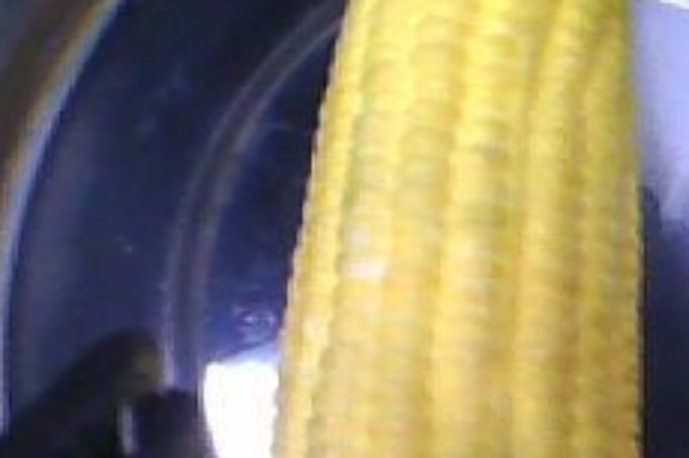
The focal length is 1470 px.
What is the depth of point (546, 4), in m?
0.183
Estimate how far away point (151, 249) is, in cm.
23.0
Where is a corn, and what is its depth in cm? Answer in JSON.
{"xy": [453, 363], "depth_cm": 15.7}
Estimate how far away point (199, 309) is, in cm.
22.6
